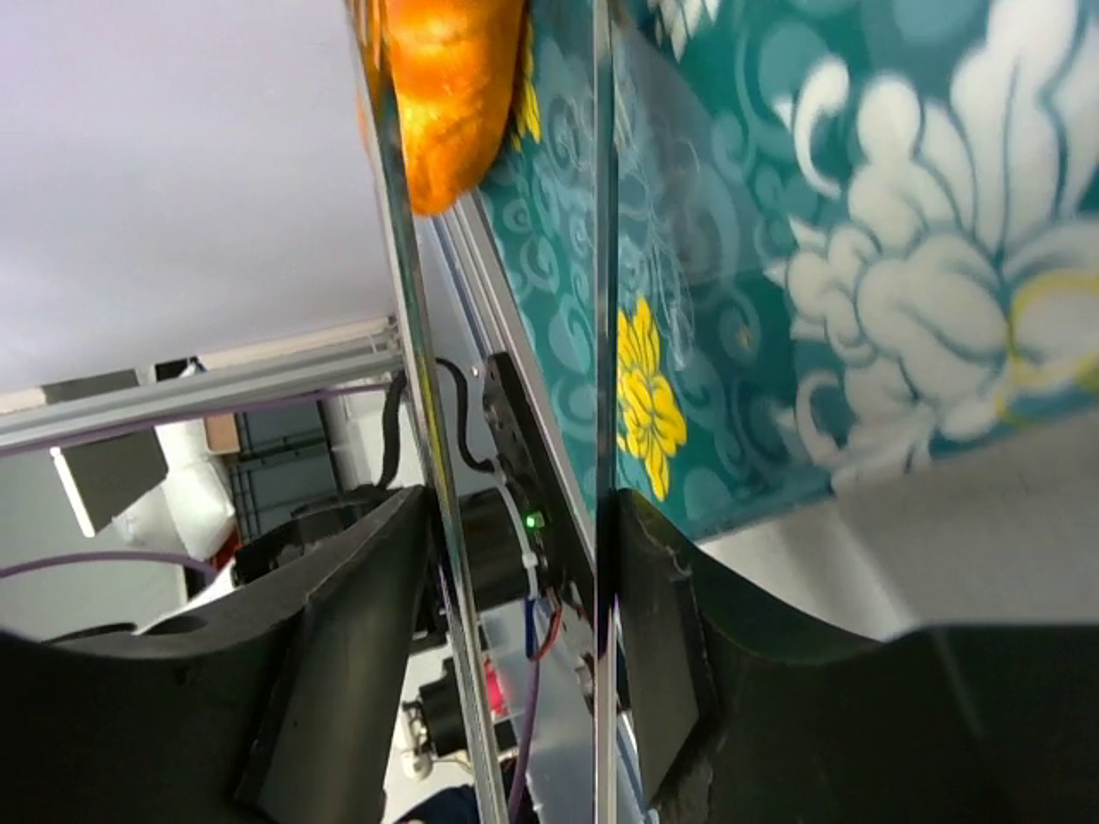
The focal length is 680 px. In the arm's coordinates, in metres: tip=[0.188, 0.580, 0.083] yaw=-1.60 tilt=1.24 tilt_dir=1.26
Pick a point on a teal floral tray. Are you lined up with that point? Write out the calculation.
Teal floral tray: pixel (861, 189)
Going straight down, the gripper lands at: (731, 448)
Gap right in the picture: about 0.022 m
Gap up in the picture: about 0.070 m
Picture right, in the arm's axes = (cos(yaw), sin(yaw)) = (cos(-1.60), sin(-1.60)) = (-0.029, -1.000)
Picture up, in the arm's axes = (-sin(yaw), cos(yaw)) = (1.000, -0.029)
Move = gap right * picture right + gap up * picture up = 0.022 * (-0.029, -1.000) + 0.070 * (1.000, -0.029) = (0.069, -0.024) m
Target = tip + move = (0.188, 0.580) + (0.069, -0.024) = (0.257, 0.556) m
Distance to move = sqrt(0.069^2 + (-0.024)^2) = 0.073 m
Lined up (within 0.02 m)? 0.073 >= 0.02, so no
